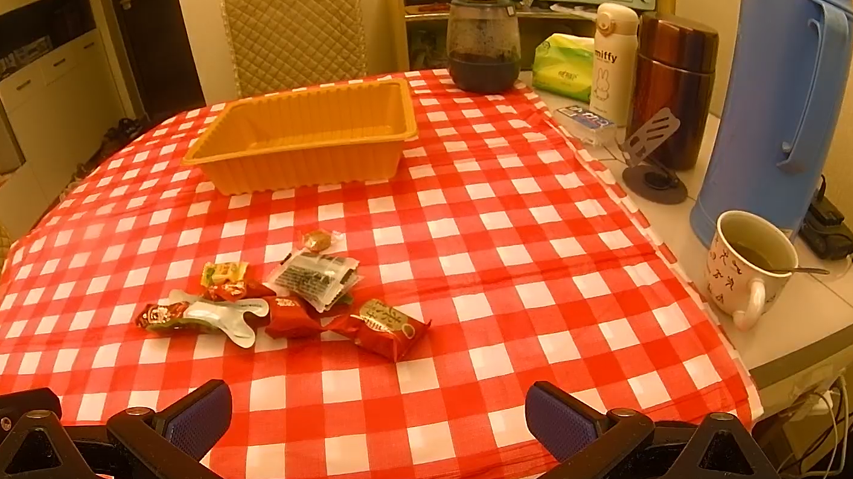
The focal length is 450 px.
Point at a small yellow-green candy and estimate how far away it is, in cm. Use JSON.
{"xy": [224, 274], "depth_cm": 40.6}
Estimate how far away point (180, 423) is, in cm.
9.4
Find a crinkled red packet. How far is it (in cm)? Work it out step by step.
Location: (389, 326)
Edges: (347, 312), (411, 345)
Size in pixels = sqrt((411 - 347)^2 + (345 - 312)^2) = 72 px
True size ≈ 5.2 cm
Distance from the camera = focal length * true size / size in pixels = 450 * 5.2 / 72 = 32.5 cm
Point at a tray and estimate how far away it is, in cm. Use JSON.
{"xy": [307, 173], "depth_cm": 50.3}
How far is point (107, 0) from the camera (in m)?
2.345
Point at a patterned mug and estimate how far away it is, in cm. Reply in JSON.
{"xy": [748, 269], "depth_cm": 26.5}
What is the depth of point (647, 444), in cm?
7.5
